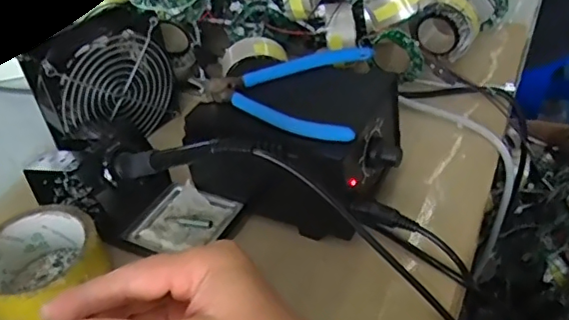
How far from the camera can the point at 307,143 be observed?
39.0 cm

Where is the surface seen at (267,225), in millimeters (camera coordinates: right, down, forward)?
(-14, 52, 448)

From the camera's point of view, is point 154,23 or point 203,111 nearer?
point 203,111

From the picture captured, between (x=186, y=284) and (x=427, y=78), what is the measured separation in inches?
14.14

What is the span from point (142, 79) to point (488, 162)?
1.050 feet

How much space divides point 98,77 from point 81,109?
32 millimetres

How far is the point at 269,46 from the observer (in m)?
0.543

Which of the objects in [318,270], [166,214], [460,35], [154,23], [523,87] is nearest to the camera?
[318,270]

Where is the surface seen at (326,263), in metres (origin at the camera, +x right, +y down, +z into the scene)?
(0.031, 0.075, 0.407)

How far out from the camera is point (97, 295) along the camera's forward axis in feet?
0.948

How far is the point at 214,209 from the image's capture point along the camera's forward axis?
0.448 meters

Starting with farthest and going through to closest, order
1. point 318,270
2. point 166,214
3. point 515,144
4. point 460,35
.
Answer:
point 515,144
point 460,35
point 166,214
point 318,270

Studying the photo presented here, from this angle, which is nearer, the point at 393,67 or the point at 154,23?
the point at 154,23

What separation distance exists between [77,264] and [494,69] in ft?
1.634

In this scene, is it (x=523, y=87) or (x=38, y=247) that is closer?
(x=38, y=247)

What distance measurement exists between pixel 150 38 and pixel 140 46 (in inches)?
0.48

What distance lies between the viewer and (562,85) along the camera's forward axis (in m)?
1.553

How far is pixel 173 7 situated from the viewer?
0.507 metres

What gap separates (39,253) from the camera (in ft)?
1.463

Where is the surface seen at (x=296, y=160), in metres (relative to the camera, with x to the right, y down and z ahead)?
(0.009, 0.000, 0.396)

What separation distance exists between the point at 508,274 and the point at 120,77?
0.611m

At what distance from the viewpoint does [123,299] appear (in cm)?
29.1

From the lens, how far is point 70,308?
0.944 ft
